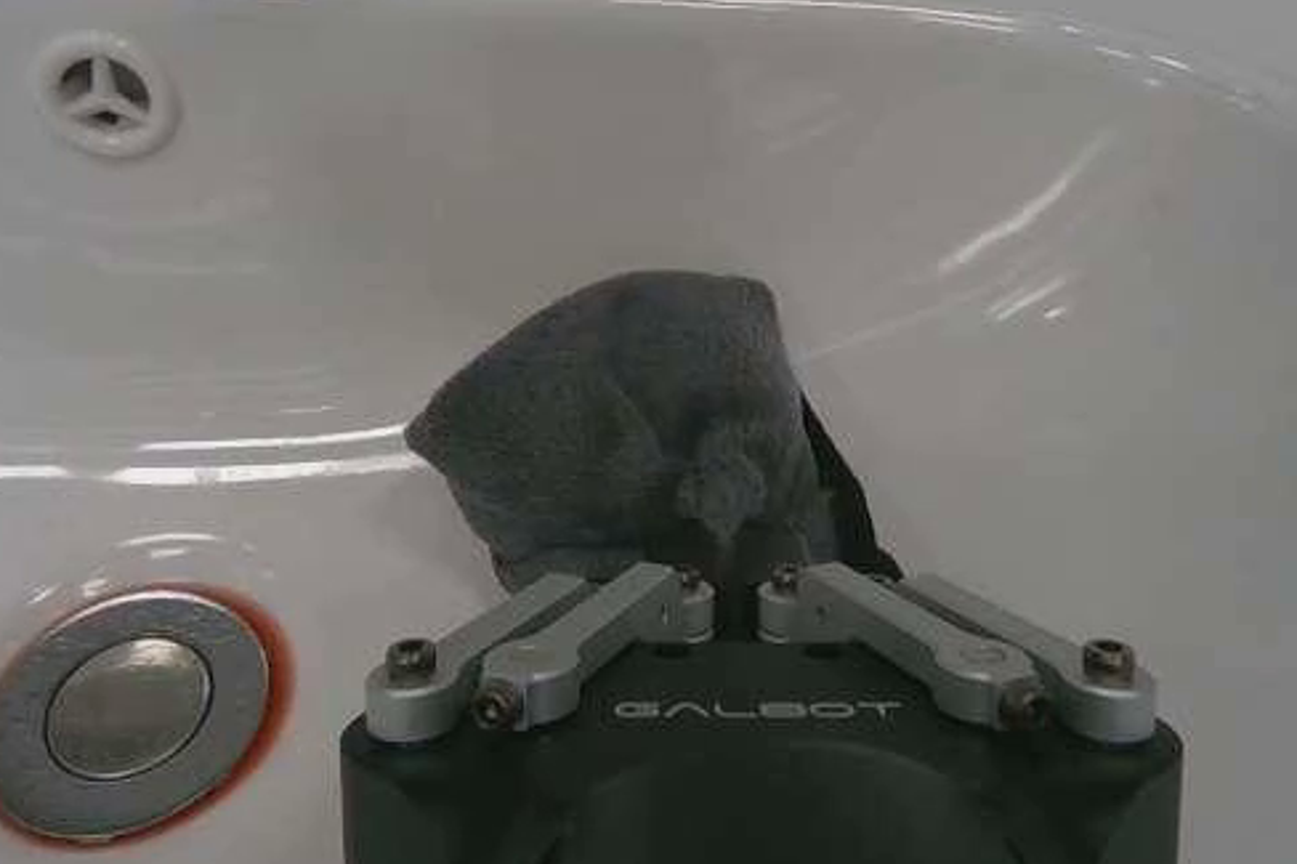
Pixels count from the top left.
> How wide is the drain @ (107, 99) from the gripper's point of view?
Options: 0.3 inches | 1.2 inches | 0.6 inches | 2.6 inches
1.2 inches
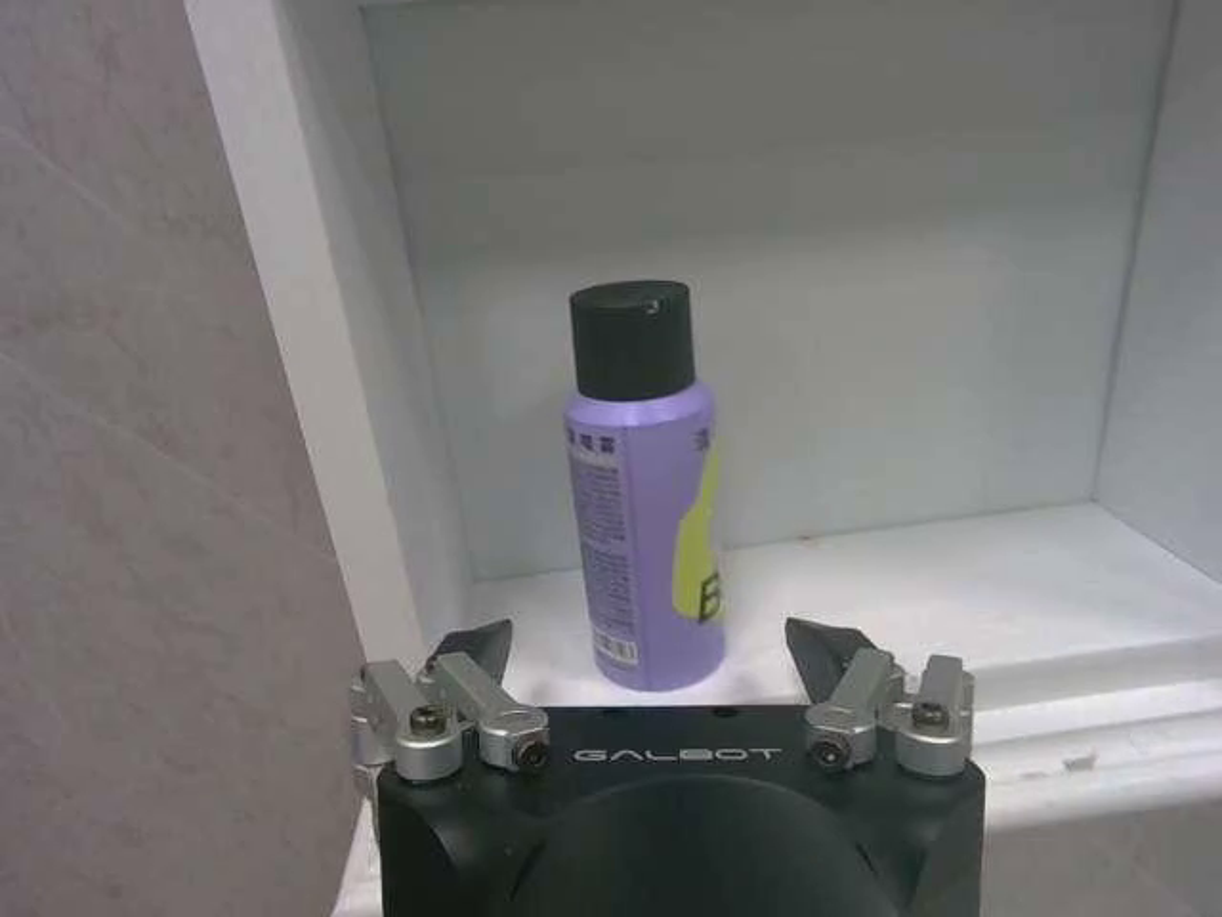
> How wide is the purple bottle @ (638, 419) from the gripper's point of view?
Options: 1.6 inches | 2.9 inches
1.6 inches
